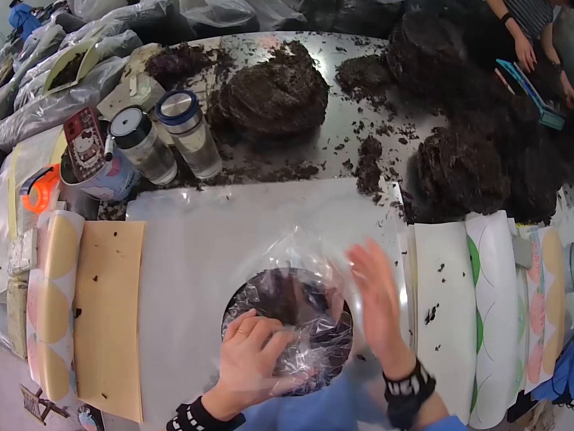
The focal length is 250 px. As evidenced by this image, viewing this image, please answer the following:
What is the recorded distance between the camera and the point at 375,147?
522mm

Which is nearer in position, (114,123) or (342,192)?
(114,123)

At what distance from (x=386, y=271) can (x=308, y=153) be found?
0.306 m

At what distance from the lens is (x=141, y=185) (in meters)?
0.479

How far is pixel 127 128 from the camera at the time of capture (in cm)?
31.6

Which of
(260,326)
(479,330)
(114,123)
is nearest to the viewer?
(260,326)

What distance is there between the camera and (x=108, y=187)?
40.1 cm

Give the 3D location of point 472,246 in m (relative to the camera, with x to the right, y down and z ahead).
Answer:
(0.416, 0.059, 0.453)

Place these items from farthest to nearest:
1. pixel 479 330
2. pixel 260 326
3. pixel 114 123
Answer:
pixel 479 330 → pixel 114 123 → pixel 260 326

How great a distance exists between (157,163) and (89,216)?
0.223m

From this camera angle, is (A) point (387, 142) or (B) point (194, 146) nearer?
(B) point (194, 146)

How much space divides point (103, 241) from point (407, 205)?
0.634m

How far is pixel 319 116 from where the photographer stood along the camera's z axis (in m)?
0.472

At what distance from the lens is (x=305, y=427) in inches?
13.74

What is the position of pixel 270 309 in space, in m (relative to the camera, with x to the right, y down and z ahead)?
(-0.021, 0.124, 0.321)

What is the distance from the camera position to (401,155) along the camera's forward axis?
1.760 ft

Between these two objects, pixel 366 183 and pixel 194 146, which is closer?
pixel 194 146

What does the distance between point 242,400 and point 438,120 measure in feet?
2.520

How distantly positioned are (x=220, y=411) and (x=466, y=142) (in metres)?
0.644

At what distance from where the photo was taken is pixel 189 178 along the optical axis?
48.9 cm

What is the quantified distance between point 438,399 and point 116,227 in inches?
26.06

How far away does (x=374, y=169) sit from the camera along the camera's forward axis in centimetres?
49.7

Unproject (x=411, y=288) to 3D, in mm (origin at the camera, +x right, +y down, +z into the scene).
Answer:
(234, 130, 417)
